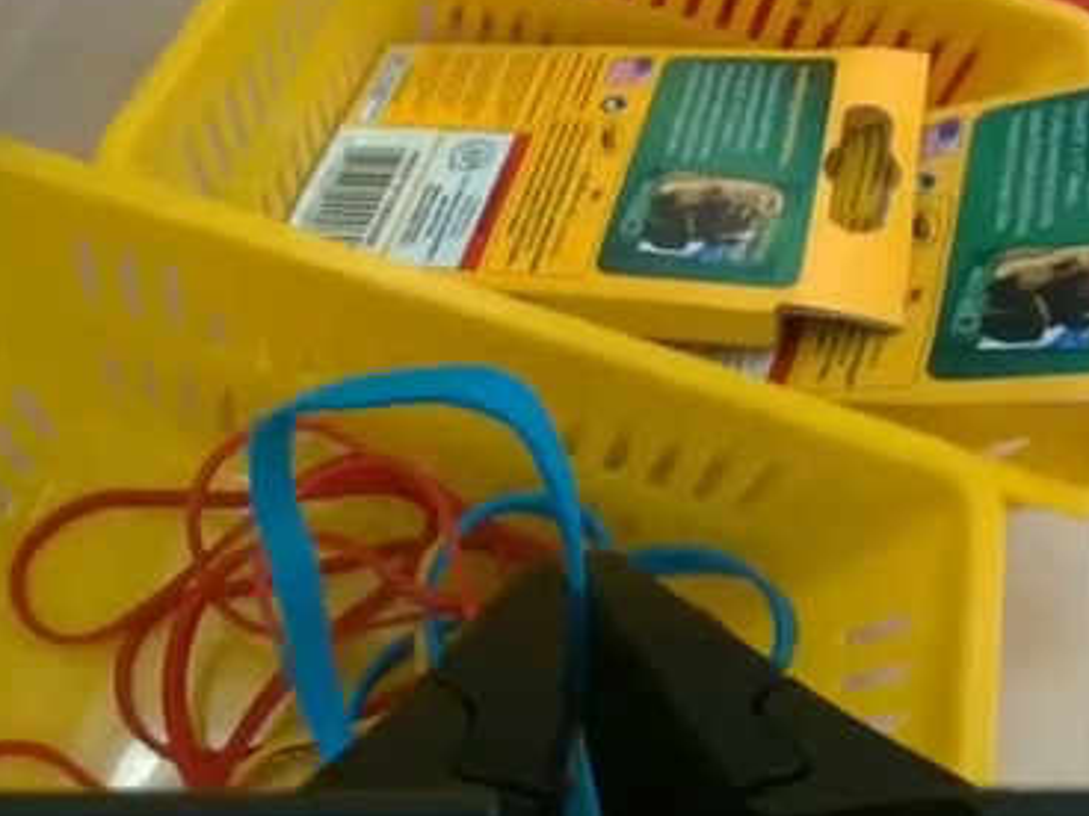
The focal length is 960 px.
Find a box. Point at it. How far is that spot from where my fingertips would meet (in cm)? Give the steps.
Where the fingertips would meet: pixel (580, 596), depth: about 11.0 cm
Box: pixel (667, 187), depth: about 17.6 cm
Ahead = object depth - fingertip depth = 17.6 - 11.0 = 6.6 cm
Right of the fingertips: about 2.2 cm
Down from the fingertips: about -6.3 cm
Distance = sqrt(ahead^2 + right^2 + down^2) = sqrt(6.6^2 + 2.2^2 + (-6.3)^2) = 9.4 cm
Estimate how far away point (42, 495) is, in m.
0.166
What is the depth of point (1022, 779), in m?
0.168
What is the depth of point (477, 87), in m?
0.206
